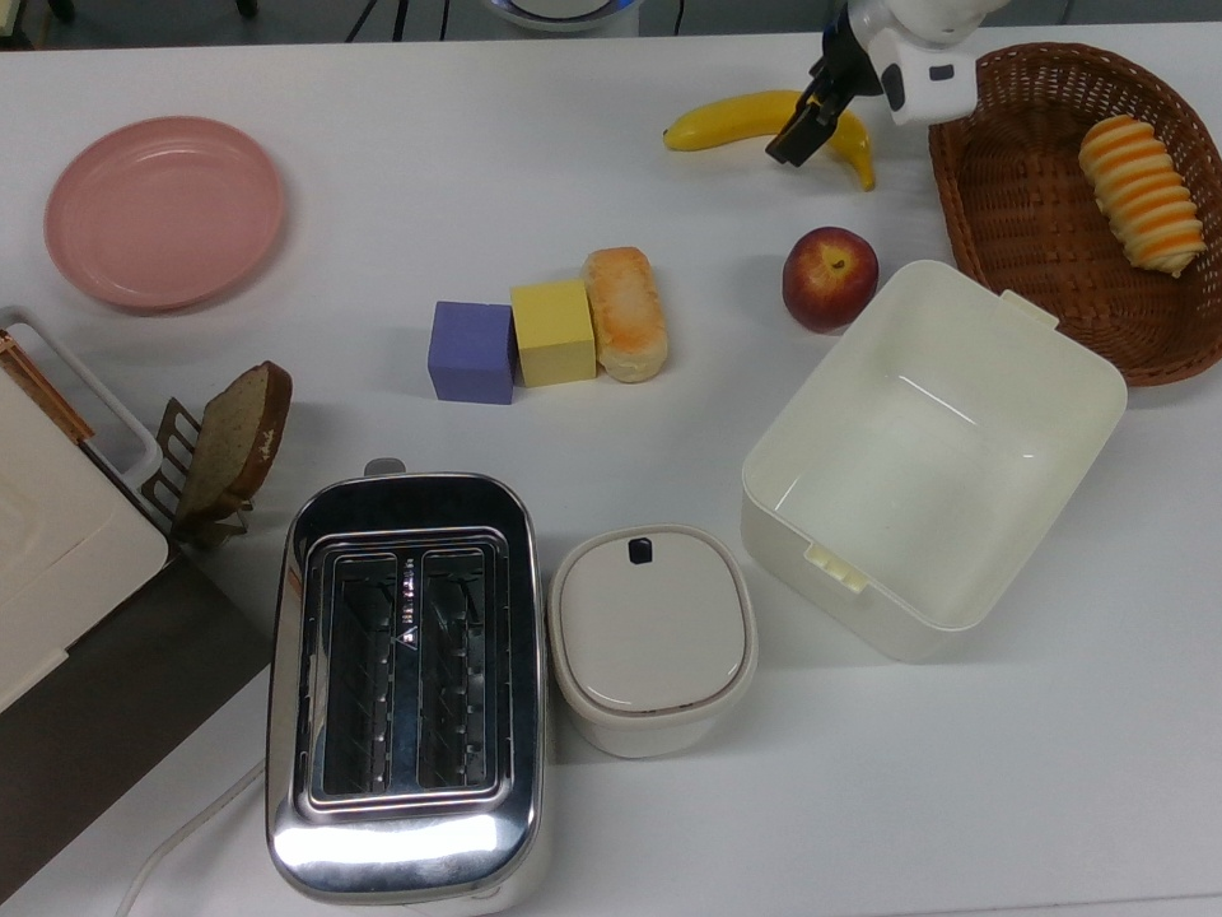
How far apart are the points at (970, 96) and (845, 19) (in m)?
0.11
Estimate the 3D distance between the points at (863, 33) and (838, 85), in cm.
6.8
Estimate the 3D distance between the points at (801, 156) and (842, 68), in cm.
8.3
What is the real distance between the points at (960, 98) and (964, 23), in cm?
5.9
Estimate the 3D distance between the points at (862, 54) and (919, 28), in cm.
6.6
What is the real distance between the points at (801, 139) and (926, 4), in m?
0.17
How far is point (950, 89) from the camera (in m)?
0.84
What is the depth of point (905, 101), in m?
0.83
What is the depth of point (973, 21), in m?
0.80
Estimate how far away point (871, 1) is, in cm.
82.4
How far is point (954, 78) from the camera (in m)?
0.84
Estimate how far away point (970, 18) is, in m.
0.79
